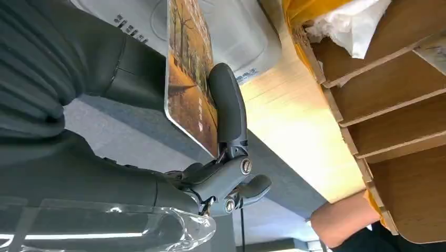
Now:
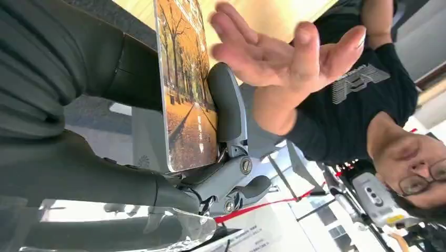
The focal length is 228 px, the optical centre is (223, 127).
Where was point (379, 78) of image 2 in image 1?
out of view
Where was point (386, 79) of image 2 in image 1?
out of view
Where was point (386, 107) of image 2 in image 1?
out of view
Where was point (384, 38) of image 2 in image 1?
out of view
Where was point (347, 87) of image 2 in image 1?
out of view
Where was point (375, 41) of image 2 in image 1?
out of view
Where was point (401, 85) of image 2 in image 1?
out of view
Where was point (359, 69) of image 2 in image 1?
out of view
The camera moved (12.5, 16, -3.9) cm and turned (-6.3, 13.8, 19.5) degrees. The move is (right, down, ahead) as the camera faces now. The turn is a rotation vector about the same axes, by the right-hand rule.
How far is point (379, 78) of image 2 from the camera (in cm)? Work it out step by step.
In image 1: out of view, so can't triangulate
Depth: about 77.9 cm
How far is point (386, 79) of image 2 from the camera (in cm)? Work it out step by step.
In image 1: out of view, so can't triangulate
Depth: about 78.0 cm
